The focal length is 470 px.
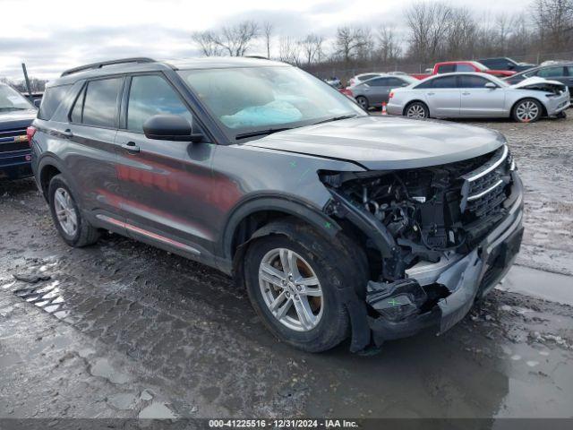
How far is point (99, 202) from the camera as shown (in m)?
4.44

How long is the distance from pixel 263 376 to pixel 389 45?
63.3 metres

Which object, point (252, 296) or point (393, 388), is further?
point (252, 296)

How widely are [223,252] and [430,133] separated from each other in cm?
163

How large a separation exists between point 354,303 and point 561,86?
13118 mm

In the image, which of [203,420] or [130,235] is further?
[130,235]

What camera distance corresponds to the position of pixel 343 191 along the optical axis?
2.64 meters

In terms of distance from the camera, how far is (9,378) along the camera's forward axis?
9.94ft

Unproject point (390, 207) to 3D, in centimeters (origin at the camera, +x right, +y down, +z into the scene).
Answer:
(60, -4, 268)

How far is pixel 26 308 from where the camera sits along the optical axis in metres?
3.96

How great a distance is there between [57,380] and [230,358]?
1.10 m

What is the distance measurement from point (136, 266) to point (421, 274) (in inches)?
121

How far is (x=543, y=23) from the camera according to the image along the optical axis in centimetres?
4462

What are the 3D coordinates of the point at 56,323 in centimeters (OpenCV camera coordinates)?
(-180, 85, 365)

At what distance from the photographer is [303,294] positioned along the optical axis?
293 centimetres

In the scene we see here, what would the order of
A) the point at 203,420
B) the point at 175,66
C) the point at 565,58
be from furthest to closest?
the point at 565,58, the point at 175,66, the point at 203,420

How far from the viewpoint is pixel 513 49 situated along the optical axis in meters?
48.8

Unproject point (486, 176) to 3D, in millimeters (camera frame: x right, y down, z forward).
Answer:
(1262, -240, 2934)

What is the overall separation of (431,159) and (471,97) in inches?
459

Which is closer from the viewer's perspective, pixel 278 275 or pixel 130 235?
pixel 278 275

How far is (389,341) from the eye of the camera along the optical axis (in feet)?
10.3

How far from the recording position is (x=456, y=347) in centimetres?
304

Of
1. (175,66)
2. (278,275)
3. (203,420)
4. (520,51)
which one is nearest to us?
(203,420)
